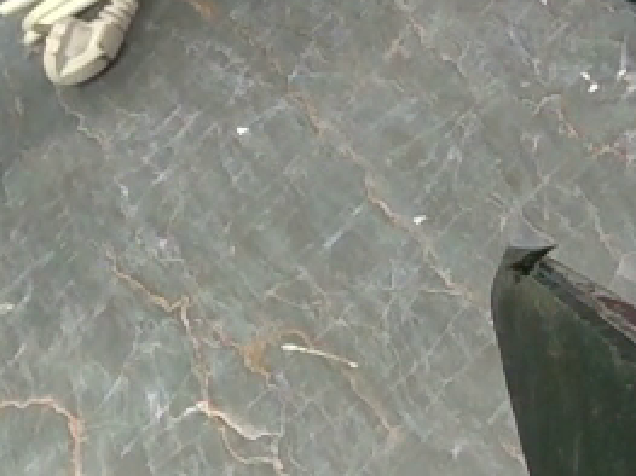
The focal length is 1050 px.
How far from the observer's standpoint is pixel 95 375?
428 mm

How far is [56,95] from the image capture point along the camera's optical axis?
0.537 meters

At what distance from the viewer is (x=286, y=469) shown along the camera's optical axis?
0.360 metres

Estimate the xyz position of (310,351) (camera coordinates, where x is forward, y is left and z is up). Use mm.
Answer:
(377, 4, -40)

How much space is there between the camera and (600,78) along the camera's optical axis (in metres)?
0.364

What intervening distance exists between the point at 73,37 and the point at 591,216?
11.24 inches

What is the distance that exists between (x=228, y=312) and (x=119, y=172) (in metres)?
0.111

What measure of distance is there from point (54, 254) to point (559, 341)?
383mm

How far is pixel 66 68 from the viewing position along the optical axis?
51.5 cm

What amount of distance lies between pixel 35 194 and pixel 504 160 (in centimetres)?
24.7

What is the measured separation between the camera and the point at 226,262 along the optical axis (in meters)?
0.419

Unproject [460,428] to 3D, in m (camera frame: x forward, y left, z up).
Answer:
(0.334, -0.043, -0.058)

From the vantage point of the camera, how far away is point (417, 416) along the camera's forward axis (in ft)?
1.127

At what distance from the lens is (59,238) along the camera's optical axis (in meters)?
0.481

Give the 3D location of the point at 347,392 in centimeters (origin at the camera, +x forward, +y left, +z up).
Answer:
(36.1, -0.9, -5.2)

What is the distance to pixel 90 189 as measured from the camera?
1.591ft
